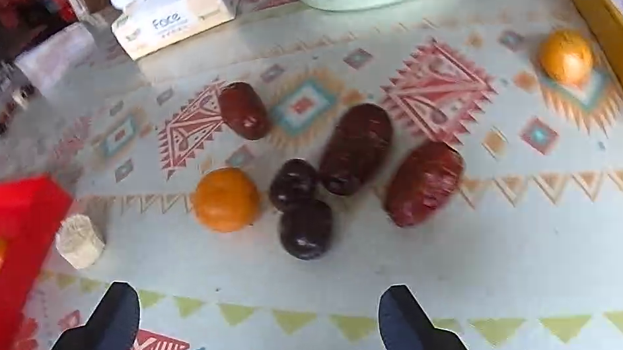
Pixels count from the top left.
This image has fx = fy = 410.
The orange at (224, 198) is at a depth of 21.0 centimeters.
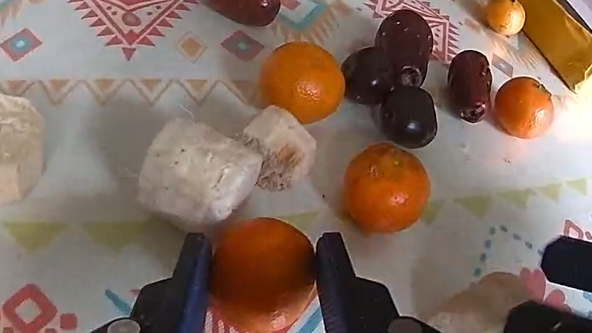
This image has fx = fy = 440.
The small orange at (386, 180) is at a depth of 14.8 centimeters.
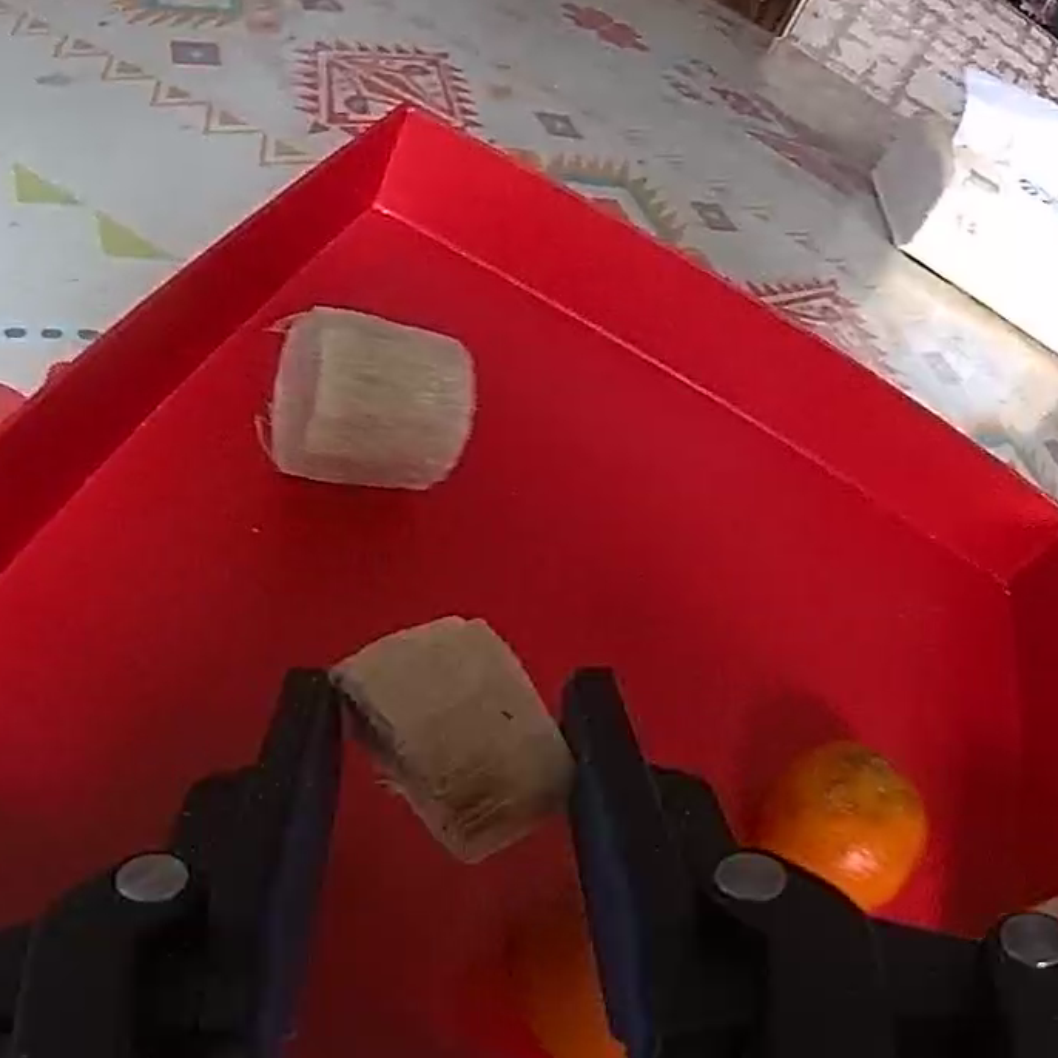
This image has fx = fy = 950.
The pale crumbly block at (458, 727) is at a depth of 10.5 centimeters.
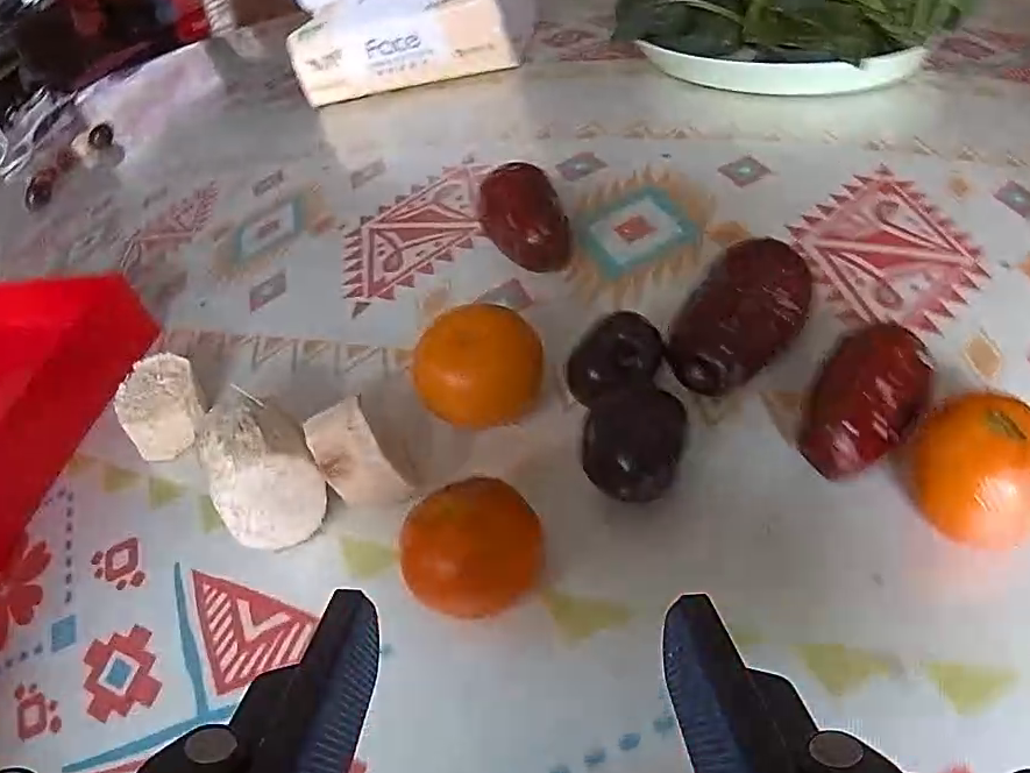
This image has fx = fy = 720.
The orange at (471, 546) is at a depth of 15.3 centimeters.
